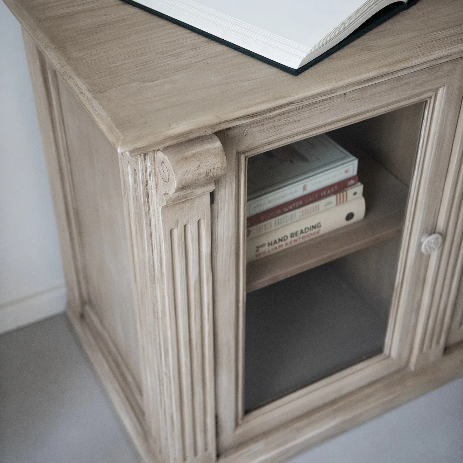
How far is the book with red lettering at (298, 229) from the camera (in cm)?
81.3
